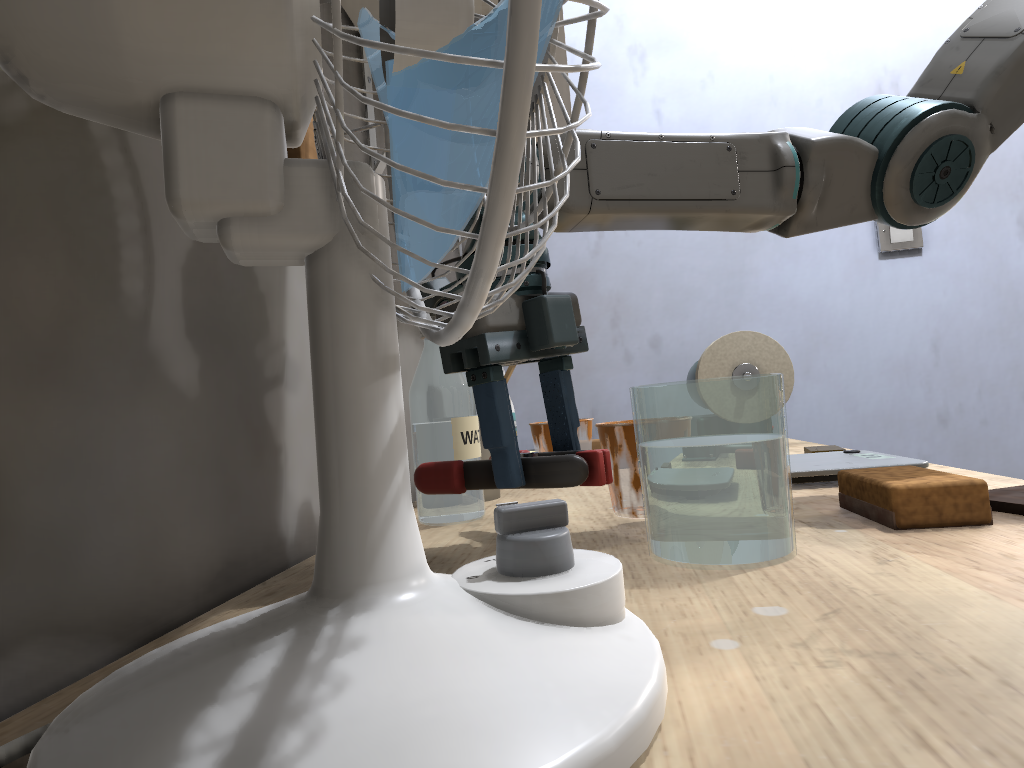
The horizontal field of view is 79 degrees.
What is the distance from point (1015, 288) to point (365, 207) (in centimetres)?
151.8

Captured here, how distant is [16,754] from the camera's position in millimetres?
194

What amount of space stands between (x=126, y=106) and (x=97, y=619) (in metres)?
0.228

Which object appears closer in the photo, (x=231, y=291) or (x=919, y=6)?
(x=231, y=291)

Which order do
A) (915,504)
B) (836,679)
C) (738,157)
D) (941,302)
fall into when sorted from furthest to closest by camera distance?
(941,302) → (738,157) → (915,504) → (836,679)

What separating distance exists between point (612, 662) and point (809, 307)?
130.8 centimetres

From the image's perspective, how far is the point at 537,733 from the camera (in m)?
0.160

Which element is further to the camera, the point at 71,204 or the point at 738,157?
the point at 738,157

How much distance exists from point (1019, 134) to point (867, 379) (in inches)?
23.25

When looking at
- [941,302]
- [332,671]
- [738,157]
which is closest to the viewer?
[332,671]

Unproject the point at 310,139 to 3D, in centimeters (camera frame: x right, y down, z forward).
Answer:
(-17.3, -21.0, 53.3)

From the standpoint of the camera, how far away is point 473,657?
0.619ft

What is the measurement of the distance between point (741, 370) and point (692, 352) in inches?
14.55

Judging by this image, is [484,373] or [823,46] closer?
[484,373]

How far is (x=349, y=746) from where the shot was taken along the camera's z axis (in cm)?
15.4

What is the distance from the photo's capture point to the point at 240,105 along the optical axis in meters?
0.213

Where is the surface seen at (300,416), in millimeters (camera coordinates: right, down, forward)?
(-173, 27, 506)

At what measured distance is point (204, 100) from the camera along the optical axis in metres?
0.210

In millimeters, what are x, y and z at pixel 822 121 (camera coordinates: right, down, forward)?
(670, -567, 1338)

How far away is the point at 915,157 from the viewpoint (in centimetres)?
48.3

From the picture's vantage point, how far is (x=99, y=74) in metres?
0.200

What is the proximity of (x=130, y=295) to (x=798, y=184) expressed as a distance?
464 mm

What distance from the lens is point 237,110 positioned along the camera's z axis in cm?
21.2
